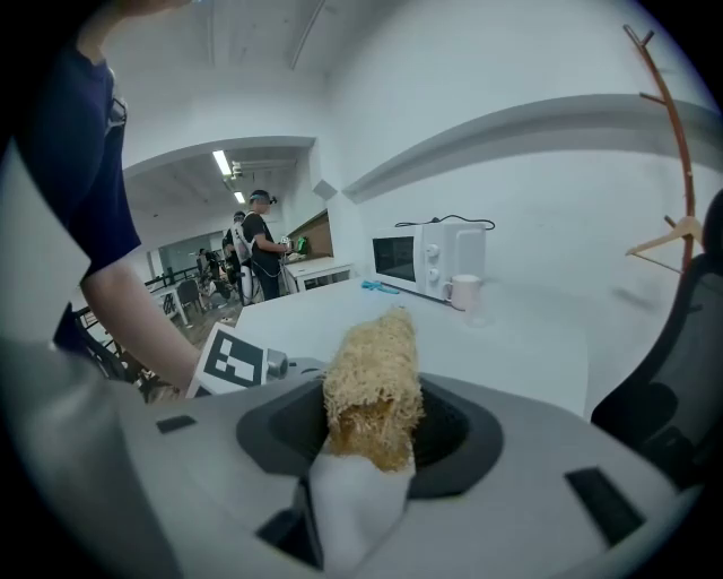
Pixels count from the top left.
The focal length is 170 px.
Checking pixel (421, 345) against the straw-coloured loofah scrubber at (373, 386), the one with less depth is the straw-coloured loofah scrubber at (373, 386).
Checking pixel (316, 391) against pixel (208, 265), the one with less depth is pixel (316, 391).
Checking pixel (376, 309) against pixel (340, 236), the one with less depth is pixel (376, 309).
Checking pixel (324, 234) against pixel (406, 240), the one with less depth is pixel (406, 240).
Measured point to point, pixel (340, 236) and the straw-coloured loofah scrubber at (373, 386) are 180.4 centimetres apart.
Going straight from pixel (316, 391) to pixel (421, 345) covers 31.2 centimetres.
